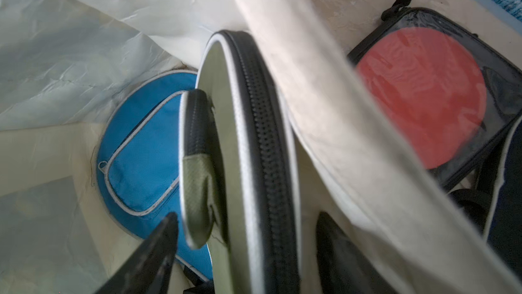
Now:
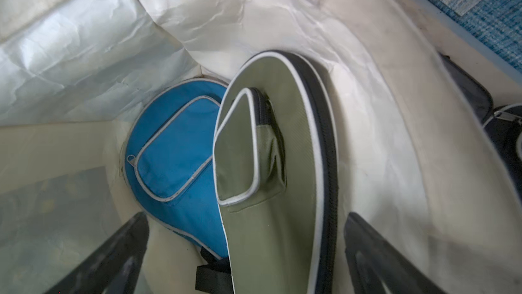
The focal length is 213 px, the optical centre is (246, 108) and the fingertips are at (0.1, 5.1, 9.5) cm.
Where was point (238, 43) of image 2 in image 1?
[200, 26]
